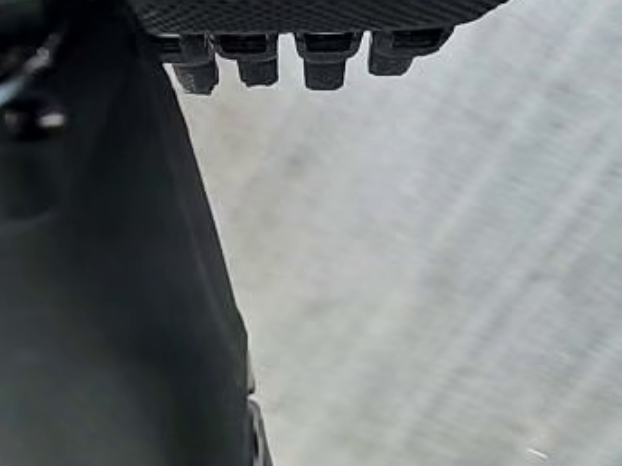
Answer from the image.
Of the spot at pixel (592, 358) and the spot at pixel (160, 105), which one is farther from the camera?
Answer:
the spot at pixel (592, 358)
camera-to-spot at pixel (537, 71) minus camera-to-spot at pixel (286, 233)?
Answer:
-6.7 inches
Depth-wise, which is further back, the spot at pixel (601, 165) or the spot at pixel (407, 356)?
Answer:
the spot at pixel (407, 356)
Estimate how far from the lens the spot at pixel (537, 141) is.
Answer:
24.4 inches
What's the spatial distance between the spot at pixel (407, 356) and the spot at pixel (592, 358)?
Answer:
7.8 inches
